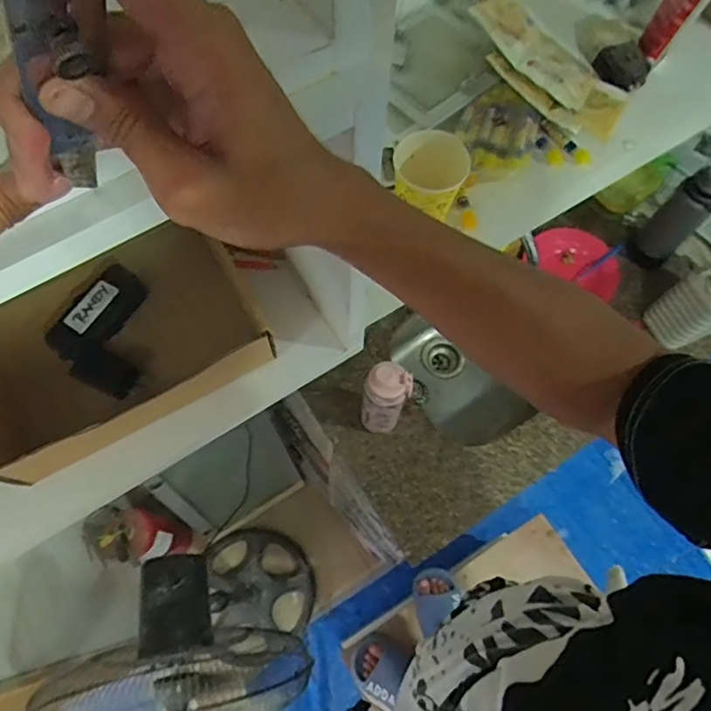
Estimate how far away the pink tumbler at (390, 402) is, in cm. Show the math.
Endpoints: (399, 365), (367, 430)
Physical size ~ 13.9 cm
Size in the image = sqrt((399 - 367)**2 + (430 - 365)**2) = 72 px
Focal length ~ 560 px
Distance = focal length * physical size / size in the image = 560 * 13.9 / 72 = 108.1 cm
